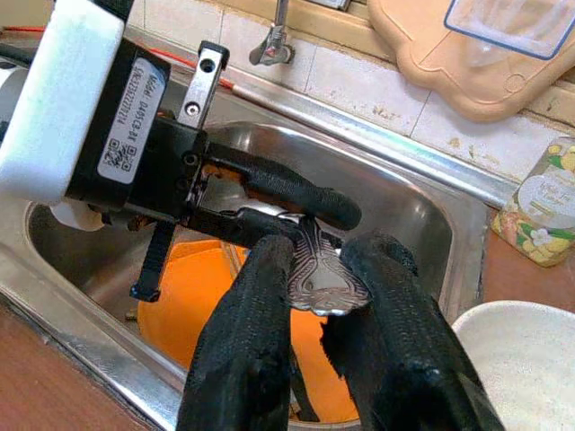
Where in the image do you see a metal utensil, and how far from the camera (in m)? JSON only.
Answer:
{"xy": [320, 277], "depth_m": 0.088}

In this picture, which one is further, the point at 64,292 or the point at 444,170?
the point at 444,170

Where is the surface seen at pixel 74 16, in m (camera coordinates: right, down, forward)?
(-0.047, -0.044, 0.080)

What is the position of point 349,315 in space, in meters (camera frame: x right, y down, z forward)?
(0.014, 0.022, 0.077)

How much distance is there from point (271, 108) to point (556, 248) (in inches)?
17.18

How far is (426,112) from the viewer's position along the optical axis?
52.6 cm

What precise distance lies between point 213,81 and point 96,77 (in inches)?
3.19

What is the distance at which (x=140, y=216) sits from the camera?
6.80 inches

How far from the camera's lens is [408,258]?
3.53 inches

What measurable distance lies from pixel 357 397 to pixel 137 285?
141 mm

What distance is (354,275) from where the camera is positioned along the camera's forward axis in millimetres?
86

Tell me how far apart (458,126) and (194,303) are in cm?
42.6

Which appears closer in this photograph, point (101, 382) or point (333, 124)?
point (101, 382)

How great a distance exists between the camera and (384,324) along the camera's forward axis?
6.5 cm

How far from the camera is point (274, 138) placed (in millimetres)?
543

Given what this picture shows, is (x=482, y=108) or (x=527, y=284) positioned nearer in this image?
(x=527, y=284)

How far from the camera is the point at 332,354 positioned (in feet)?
0.268

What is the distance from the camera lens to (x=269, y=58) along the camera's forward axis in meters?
0.549
